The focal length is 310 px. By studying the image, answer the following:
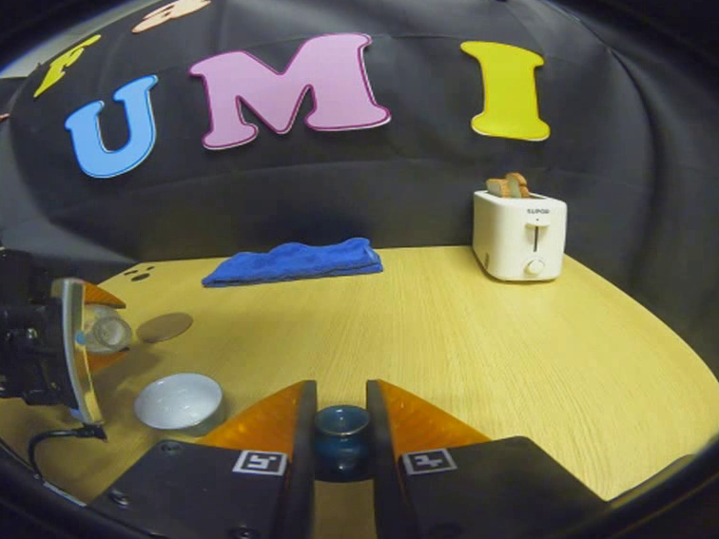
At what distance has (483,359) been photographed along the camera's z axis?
0.309 meters

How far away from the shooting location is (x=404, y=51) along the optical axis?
0.440 meters

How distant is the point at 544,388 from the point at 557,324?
137 mm

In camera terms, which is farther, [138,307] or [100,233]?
[100,233]

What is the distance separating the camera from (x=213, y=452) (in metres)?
0.065

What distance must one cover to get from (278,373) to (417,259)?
15.84 inches

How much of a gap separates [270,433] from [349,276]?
49.5 cm

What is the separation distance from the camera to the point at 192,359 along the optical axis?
35.9 centimetres

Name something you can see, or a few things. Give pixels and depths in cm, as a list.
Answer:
- coaster (164, 325): 45.0 cm
- teacup lid (340, 431): 10.1 cm

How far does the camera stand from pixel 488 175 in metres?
0.563

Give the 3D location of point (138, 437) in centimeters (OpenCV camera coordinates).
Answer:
(-22.9, 20.1, 20.7)

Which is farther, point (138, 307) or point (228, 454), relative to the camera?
point (138, 307)

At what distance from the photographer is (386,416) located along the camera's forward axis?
0.104m

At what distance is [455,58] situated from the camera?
43.4 centimetres

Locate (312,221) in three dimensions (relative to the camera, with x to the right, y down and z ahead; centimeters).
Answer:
(-10.4, -12.1, 66.3)

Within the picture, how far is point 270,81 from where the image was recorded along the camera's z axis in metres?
0.487

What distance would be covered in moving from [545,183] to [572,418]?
549 millimetres

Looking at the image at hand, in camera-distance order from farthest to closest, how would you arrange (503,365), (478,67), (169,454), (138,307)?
(138,307) > (478,67) > (503,365) > (169,454)
